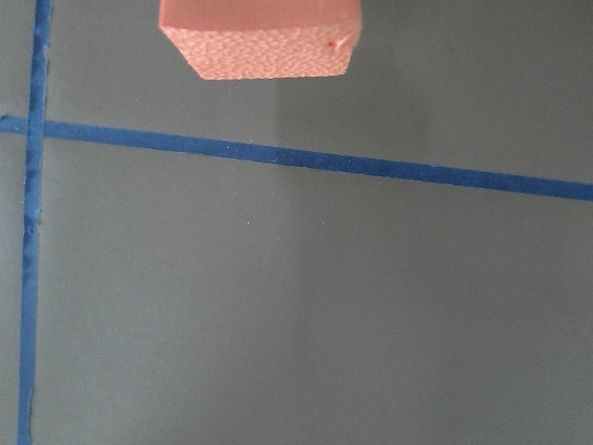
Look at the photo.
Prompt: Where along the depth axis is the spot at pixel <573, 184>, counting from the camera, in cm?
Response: 24.2 cm.

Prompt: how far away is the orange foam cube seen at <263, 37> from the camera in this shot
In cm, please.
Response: 12.4 cm.

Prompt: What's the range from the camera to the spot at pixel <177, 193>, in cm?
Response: 24.7 cm.

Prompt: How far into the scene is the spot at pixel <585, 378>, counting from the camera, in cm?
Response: 25.4 cm.

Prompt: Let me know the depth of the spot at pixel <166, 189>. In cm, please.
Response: 24.7 cm.

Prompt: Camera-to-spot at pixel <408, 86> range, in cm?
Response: 23.9 cm.

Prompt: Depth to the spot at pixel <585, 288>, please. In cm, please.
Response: 24.8 cm.

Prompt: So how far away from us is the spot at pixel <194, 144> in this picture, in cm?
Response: 24.4 cm.

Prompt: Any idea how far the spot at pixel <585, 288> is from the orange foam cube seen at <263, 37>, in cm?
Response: 23.6 cm.

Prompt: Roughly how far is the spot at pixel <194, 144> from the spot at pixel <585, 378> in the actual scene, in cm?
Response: 26.8 cm.

